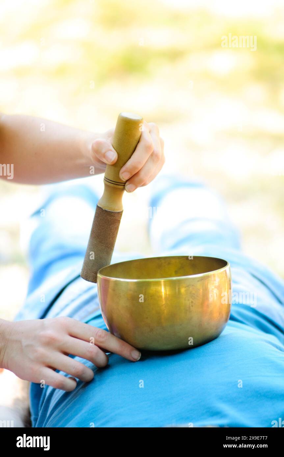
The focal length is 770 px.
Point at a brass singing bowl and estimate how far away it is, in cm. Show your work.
Position in the image: (166, 300)
Opposite edges: (100, 302), (230, 299)
Size in the image = sqrt((230 - 100)^2 + (302 - 299)^2) = 130 px
True size ≈ 15.0 cm
Depth = focal length * true size / size in the image = 770 * 15.0 / 130 = 88.8 cm
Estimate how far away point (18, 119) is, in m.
1.25
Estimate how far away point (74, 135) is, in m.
1.16
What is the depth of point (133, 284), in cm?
87.2
